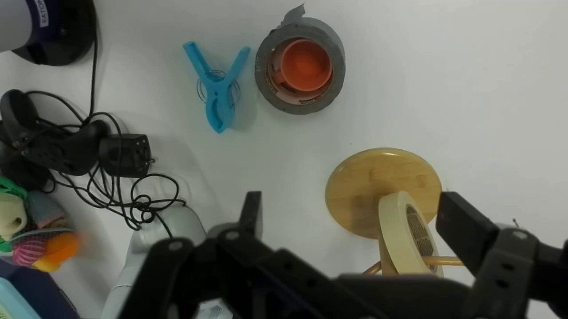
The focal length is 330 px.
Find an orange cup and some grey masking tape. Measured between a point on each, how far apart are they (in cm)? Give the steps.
Orange cup: pixel (306, 68), depth ~ 39.6 cm
Grey masking tape: pixel (294, 102), depth ~ 38.3 cm
Offset across the image ~ 4.7 cm
Depth offset = 39.6 - 38.3 = 1.3 cm
Total distance = sqrt(offset across the image**2 + depth offset**2) = sqrt(4.7**2 + 1.3**2) = 4.9 cm
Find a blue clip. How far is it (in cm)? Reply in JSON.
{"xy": [219, 103], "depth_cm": 44.4}
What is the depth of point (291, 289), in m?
0.083
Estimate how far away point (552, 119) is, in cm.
38.9
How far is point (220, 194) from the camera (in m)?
0.541
